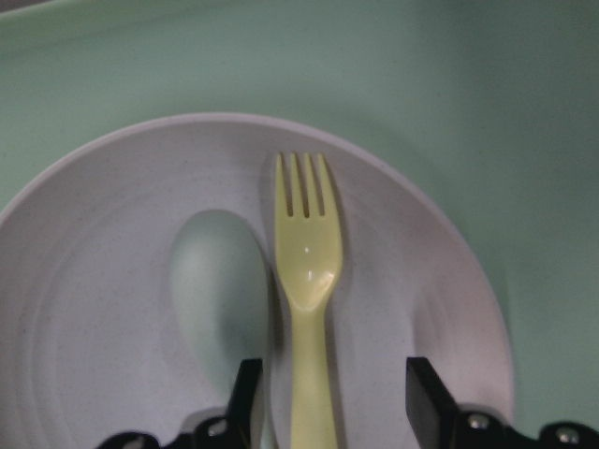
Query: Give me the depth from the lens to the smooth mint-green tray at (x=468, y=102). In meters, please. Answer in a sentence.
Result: Along the camera's viewing axis, the smooth mint-green tray at (x=468, y=102) is 0.165 m out.
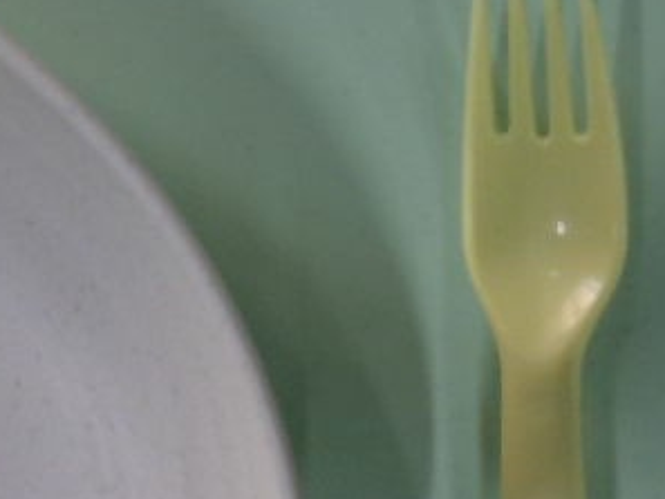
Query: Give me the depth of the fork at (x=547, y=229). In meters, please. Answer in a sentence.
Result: Along the camera's viewing axis, the fork at (x=547, y=229) is 0.162 m out.
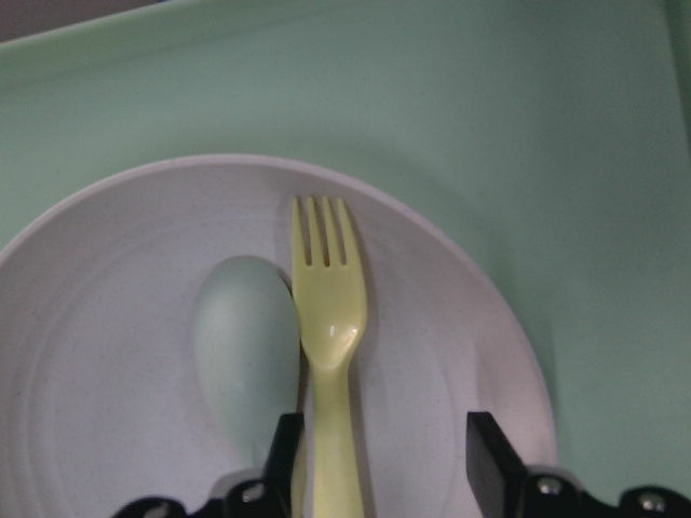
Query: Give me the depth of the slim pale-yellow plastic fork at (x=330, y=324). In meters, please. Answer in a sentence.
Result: Along the camera's viewing axis, the slim pale-yellow plastic fork at (x=330, y=324) is 0.166 m out.
